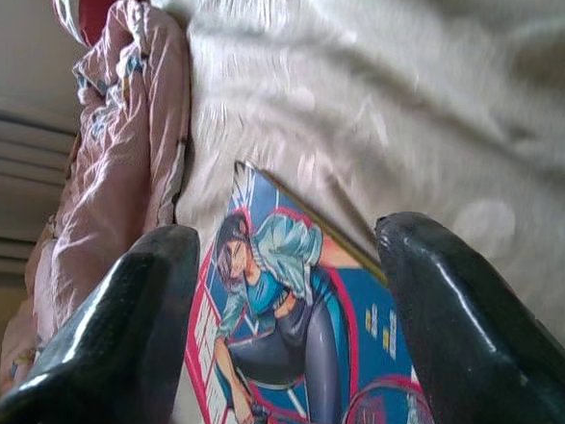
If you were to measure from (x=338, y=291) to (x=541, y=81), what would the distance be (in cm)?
11.0

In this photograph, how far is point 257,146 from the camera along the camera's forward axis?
0.28 meters

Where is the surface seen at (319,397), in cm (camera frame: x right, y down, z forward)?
(1.6, 8.2, 16.9)

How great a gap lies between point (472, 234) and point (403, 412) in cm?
6.6

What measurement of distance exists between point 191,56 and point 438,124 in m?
0.44

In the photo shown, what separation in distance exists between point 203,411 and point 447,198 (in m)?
0.22

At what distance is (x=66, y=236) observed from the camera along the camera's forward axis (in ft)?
1.38

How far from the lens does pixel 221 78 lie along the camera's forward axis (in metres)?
0.39

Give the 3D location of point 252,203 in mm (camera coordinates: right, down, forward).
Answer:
(-21, -6, 266)

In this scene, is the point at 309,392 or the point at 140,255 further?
the point at 309,392

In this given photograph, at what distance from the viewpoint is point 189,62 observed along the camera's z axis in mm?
497

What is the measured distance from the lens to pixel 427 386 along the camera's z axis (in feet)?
0.26

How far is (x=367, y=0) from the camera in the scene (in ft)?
0.63

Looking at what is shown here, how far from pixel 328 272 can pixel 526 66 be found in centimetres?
11.2

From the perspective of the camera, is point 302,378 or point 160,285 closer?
point 160,285

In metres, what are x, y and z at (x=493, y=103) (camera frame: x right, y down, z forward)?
(0.069, -0.036, 0.124)

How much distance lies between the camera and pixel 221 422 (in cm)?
24.1

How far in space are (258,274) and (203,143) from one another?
8.52 inches

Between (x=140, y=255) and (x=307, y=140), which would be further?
(x=307, y=140)

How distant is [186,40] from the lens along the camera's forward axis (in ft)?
1.73

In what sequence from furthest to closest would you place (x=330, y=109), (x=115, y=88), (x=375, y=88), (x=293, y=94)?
(x=115, y=88)
(x=293, y=94)
(x=330, y=109)
(x=375, y=88)

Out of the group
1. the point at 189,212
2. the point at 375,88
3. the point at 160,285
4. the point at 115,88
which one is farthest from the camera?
the point at 115,88

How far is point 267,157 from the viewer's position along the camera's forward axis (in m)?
0.27
